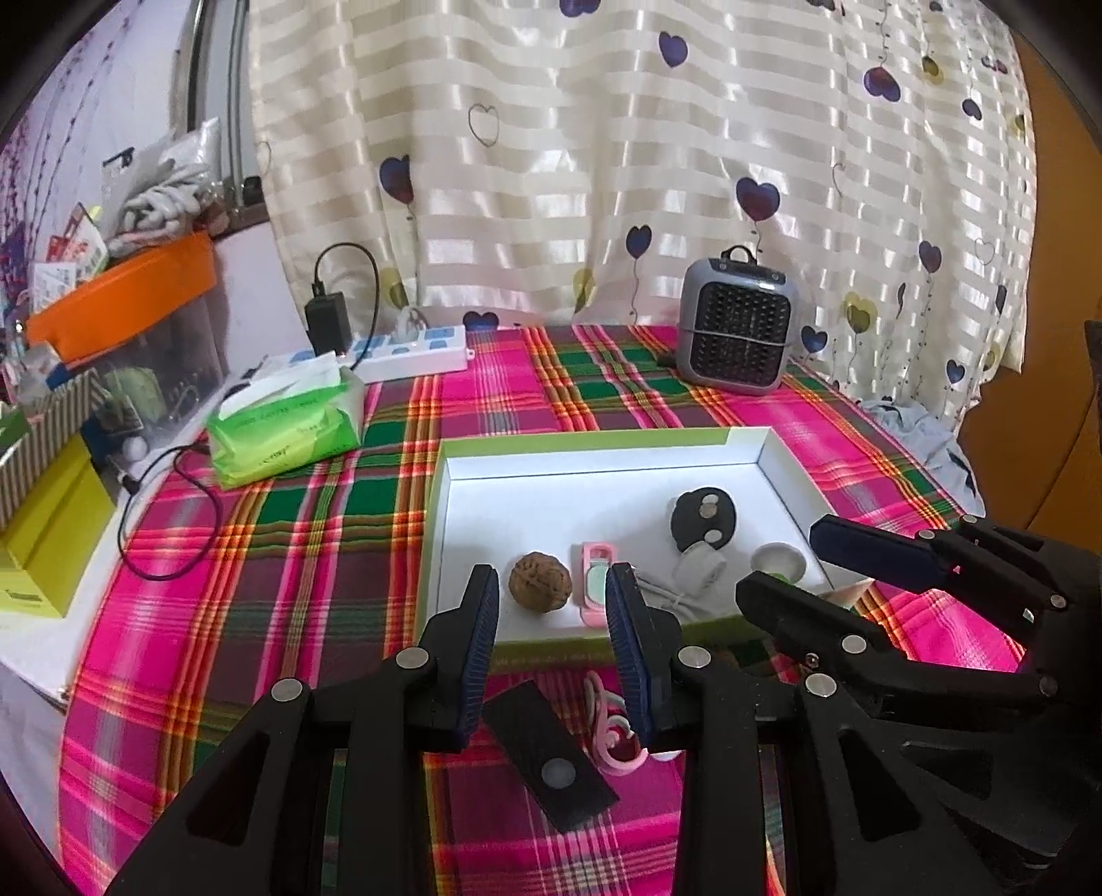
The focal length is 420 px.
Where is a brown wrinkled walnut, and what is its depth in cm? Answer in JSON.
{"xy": [540, 581], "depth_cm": 20.3}
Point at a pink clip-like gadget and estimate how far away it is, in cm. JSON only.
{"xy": [594, 583], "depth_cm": 20.2}
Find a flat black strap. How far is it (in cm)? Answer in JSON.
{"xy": [551, 755], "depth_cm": 13.7}
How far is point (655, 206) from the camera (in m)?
0.433
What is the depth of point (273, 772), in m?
0.043
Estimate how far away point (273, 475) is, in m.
0.289
